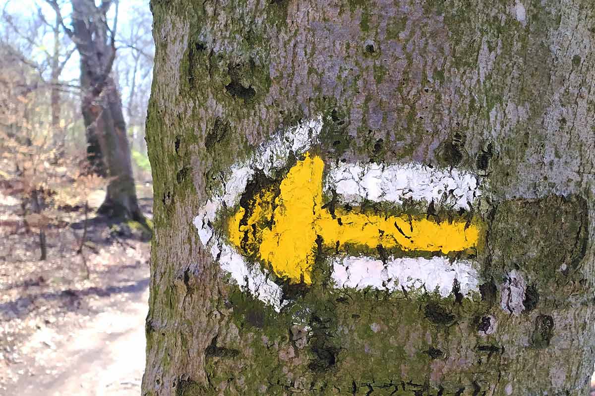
Whats the length of the painted trail marker @ column 313, row 222 Roughly 18 cm
